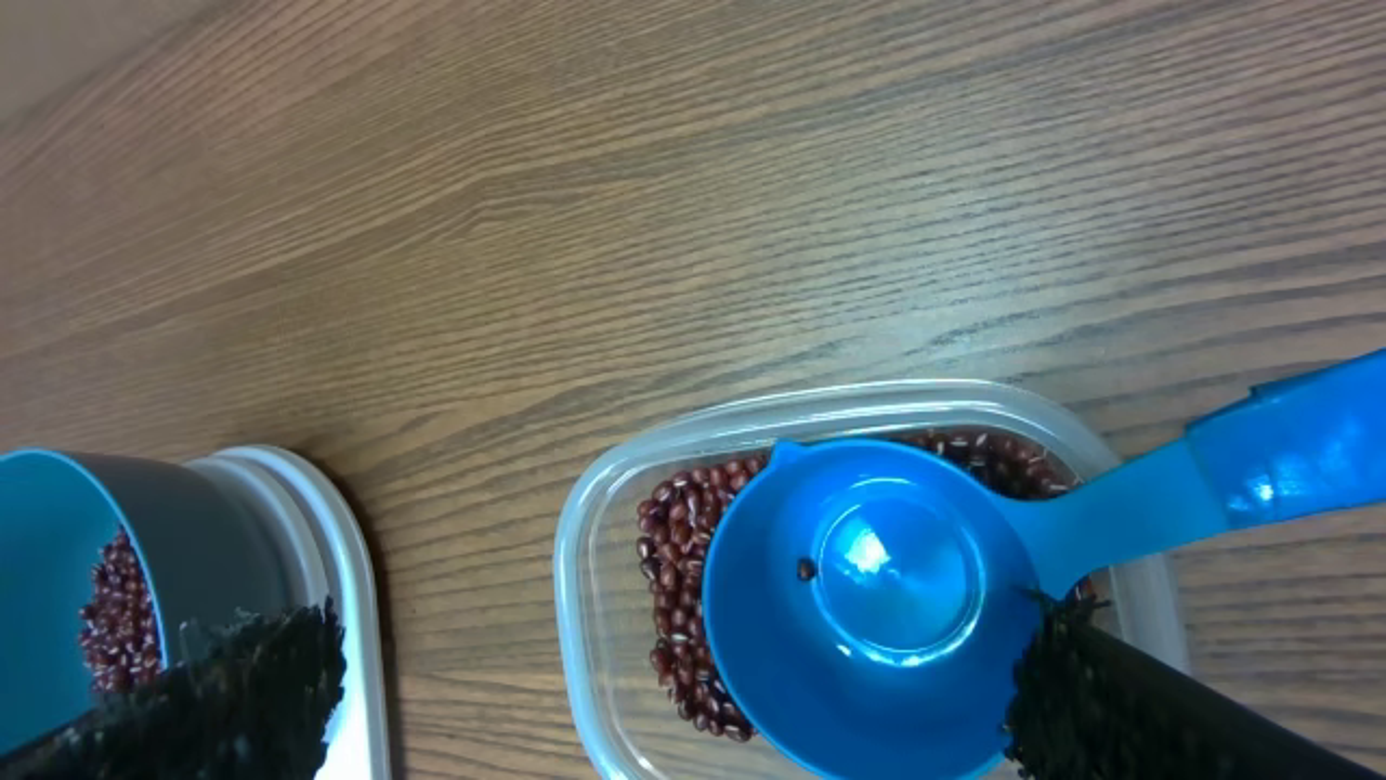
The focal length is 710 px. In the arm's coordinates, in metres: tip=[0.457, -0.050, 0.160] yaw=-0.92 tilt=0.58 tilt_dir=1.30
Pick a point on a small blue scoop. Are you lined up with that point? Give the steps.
Small blue scoop: pixel (863, 653)
Where the gripper would land: (837, 520)
Error right in the picture ≈ 0.008 m
Error up in the picture ≈ -0.037 m
Picture right, in the arm's axes = (cos(yaw), sin(yaw)) = (cos(-0.92), sin(-0.92)) = (0.606, -0.796)
Picture up, in the arm's axes = (-sin(yaw), cos(yaw)) = (0.796, 0.606)
Move = error right × picture right + error up × picture up = 0.008 × (0.606, -0.796) + (-0.037) × (0.796, 0.606) = (-0.025, -0.029) m
New position = tip + move = (0.457, -0.050) + (-0.025, -0.029) = (0.432, -0.079) m
Length of the move = √((-0.025)² + (-0.029)²) = 0.038 m
Lined up (within 0.02 m)? 0.038 ≥ 0.02, so no
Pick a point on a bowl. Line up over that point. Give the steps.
Bowl: pixel (622, 744)
Where the gripper would land: (837, 520)
Error right in the picture ≈ -0.061 m
Error up in the picture ≈ -0.070 m
Picture right, in the arm's axes = (cos(yaw), sin(yaw)) = (cos(-0.92), sin(-0.92)) = (0.606, -0.796)
Picture up, in the arm's axes = (-sin(yaw), cos(yaw)) = (0.796, 0.606)
Move = error right × picture right + error up × picture up = -0.061 × (0.606, -0.796) + (-0.070) × (0.796, 0.606) = (-0.093, 0.006) m
New position = tip + move = (0.457, -0.050) + (-0.093, 0.006) = (0.364, -0.044) m
Length of the move = √((-0.093)² + 0.006²) = 0.093 m
Lined up before moving (within 0.02 m)? 0.093 ≥ 0.02, so no
